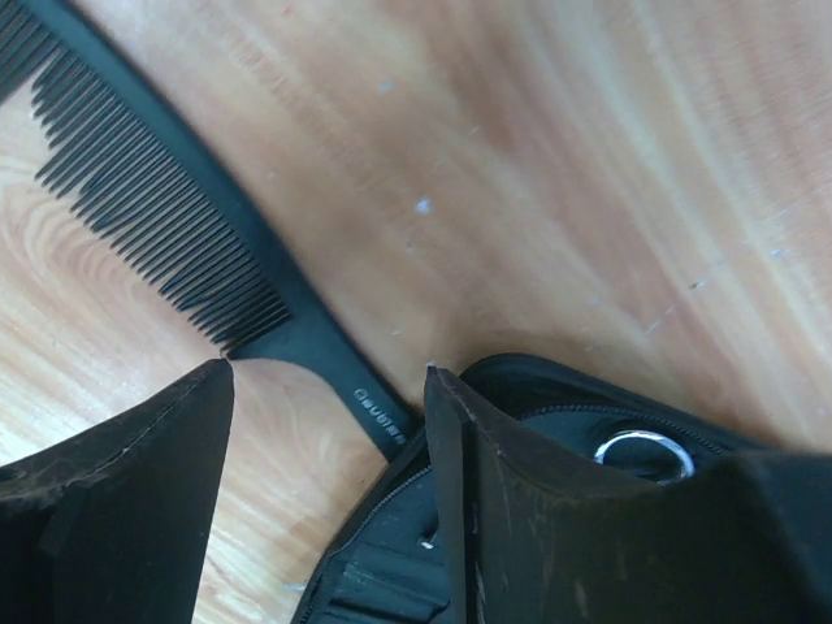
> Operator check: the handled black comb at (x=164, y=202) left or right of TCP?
left
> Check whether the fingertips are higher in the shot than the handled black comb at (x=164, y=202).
no
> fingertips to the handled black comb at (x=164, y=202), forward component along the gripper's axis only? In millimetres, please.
21
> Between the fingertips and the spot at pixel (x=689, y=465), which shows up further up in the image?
the fingertips
